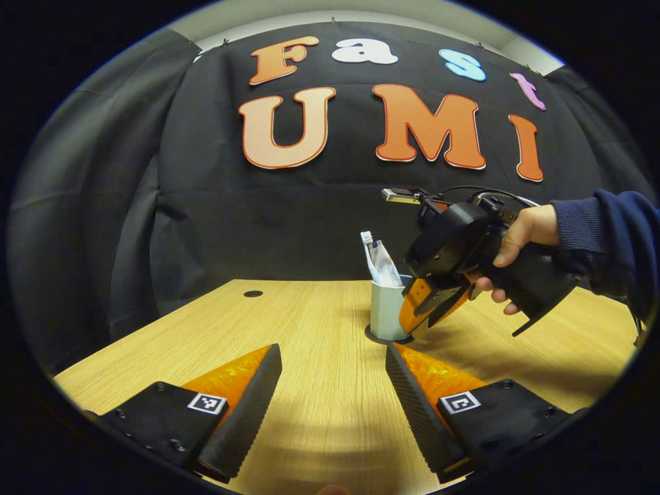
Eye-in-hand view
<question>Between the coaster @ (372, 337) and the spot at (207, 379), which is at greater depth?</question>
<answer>Looks like the coaster @ (372, 337).</answer>
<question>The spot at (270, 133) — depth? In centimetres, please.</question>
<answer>I'd say 59.4 cm.</answer>
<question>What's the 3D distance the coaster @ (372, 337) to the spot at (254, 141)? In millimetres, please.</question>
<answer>My estimate is 694 mm.</answer>
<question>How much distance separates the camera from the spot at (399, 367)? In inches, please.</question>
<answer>4.3 in.</answer>
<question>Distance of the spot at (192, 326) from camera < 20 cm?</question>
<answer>No</answer>
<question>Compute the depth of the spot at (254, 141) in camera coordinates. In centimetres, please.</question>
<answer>60.4 cm.</answer>
